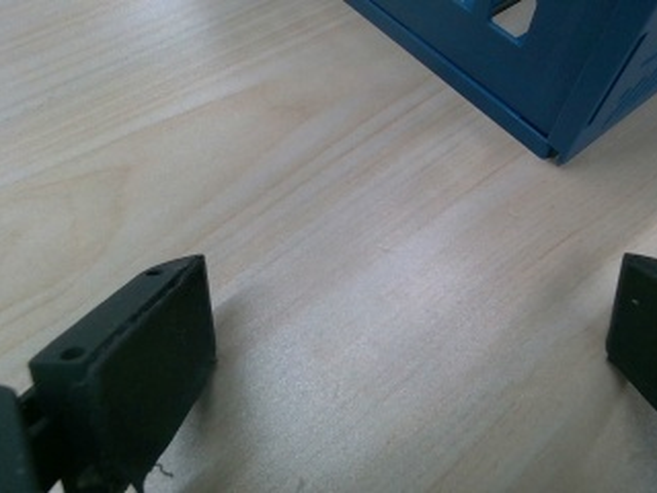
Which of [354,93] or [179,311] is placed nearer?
[179,311]

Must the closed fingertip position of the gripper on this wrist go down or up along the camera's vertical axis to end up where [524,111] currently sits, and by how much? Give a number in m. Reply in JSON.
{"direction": "up", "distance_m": 0.045}

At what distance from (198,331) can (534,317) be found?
0.249ft

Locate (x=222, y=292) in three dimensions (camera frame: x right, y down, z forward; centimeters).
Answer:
(-2.6, 1.1, 11.3)

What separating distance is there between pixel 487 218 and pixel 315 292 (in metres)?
0.050

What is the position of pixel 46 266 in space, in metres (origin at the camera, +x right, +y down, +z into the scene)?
(-0.073, 0.005, 0.121)

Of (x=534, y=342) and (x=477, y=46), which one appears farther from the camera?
(x=477, y=46)

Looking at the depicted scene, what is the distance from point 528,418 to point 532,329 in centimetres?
2.0

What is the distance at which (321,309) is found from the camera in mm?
109

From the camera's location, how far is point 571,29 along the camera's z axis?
9.3cm

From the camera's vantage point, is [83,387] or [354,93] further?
[354,93]

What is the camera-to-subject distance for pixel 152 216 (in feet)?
0.412

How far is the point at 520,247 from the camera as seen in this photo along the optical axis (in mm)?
112

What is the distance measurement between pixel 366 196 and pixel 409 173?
1.4cm

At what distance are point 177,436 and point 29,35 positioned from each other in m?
0.152

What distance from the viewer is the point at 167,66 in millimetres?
154

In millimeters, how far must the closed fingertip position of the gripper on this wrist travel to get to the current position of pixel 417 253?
7

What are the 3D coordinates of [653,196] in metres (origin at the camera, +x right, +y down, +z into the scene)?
(0.090, -0.014, 0.116)

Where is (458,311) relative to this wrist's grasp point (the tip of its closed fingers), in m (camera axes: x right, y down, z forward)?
(0.012, 0.008, -0.007)

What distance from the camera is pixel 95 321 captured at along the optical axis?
6.7 centimetres

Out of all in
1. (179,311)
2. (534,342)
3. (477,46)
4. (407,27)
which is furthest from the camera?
(407,27)

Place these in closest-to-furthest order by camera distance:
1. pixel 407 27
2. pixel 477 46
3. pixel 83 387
1. pixel 83 387
2. pixel 477 46
3. pixel 407 27

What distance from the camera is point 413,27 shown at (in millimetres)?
140

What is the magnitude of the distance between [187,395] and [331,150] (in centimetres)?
7.9

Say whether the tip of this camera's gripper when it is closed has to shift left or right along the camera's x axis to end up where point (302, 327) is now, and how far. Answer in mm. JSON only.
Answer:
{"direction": "left", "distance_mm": 25}

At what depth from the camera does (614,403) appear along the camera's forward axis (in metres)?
0.093

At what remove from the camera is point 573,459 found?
0.089 m
